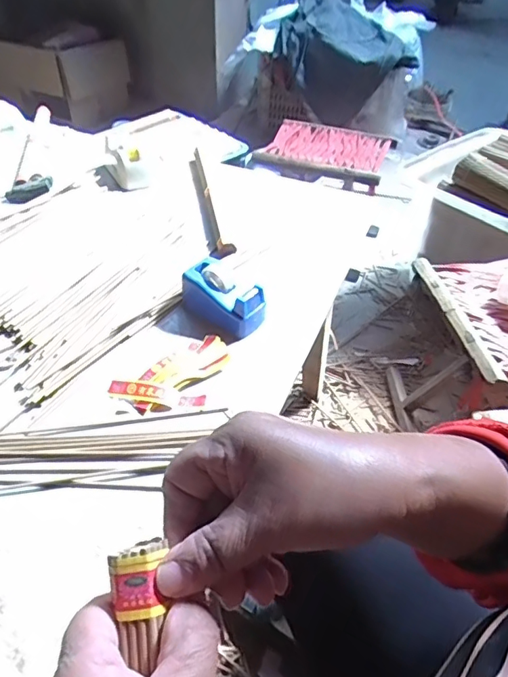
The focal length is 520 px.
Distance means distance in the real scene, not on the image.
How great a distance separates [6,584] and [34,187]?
0.605 metres

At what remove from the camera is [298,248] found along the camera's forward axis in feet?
5.146

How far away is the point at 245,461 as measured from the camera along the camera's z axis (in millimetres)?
219

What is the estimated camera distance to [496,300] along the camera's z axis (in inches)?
33.72

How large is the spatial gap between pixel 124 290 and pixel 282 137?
920 millimetres

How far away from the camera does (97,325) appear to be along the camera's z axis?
0.600 m

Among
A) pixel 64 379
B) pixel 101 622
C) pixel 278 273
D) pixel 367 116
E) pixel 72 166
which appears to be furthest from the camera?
pixel 367 116

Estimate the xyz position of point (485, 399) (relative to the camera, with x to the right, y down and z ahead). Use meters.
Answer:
(0.404, 0.107, 0.900)

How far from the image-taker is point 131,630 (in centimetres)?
20.4

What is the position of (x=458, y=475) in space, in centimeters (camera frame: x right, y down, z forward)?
(9.2, 6.2, 23.3)

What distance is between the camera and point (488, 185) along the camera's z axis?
1079 mm

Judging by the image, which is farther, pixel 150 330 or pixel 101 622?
pixel 150 330

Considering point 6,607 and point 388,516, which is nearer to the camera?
point 388,516

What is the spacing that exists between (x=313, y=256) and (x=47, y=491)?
49.07 inches

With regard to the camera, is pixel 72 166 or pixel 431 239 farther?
pixel 431 239

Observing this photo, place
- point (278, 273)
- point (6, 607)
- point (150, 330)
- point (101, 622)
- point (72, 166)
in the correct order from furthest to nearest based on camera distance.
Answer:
1. point (278, 273)
2. point (72, 166)
3. point (150, 330)
4. point (6, 607)
5. point (101, 622)

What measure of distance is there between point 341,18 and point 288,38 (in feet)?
0.827

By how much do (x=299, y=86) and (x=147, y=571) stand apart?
6.448ft

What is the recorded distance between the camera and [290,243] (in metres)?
1.566

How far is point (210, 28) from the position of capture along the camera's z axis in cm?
197.3

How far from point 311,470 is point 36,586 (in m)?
0.297

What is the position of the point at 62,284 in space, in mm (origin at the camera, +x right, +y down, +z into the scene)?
(-238, -67, 642)

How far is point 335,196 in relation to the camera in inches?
53.37
